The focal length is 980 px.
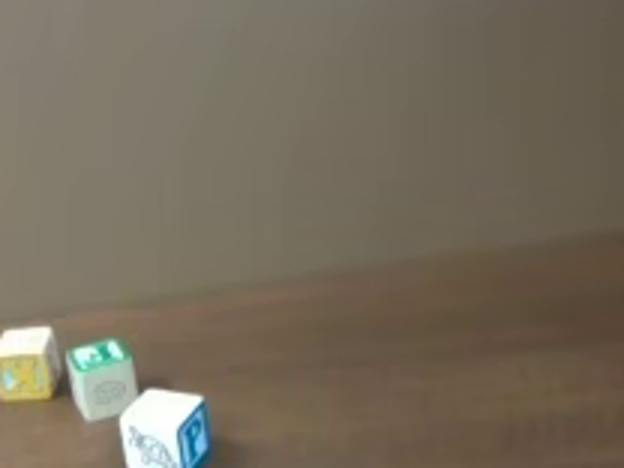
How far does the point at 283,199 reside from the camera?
0.62 metres

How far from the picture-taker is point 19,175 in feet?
1.92

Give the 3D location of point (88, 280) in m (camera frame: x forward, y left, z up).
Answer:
(0.618, 0.144, -0.030)

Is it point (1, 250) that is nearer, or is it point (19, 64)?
point (19, 64)

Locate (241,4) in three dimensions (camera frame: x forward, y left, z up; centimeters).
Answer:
(57.7, 4.3, 13.1)

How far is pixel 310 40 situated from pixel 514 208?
171 millimetres

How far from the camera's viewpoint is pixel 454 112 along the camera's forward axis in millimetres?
625

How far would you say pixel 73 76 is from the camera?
0.57 metres

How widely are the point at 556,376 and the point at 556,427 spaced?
1.78 inches

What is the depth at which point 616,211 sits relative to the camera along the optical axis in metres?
0.67

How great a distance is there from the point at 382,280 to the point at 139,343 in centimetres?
15.9

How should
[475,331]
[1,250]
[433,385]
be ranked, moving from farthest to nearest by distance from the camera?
1. [1,250]
2. [475,331]
3. [433,385]

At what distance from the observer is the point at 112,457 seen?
1.501ft

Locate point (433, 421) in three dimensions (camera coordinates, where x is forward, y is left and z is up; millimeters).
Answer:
(474, -55, -89)

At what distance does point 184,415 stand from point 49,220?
0.22m

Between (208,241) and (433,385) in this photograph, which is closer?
(433,385)

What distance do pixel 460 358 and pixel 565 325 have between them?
0.07 meters

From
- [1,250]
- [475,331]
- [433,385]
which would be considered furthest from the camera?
[1,250]

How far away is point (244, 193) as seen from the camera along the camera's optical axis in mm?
617

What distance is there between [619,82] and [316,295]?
0.713 feet

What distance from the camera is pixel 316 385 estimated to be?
0.51 metres

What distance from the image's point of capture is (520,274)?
0.62 m
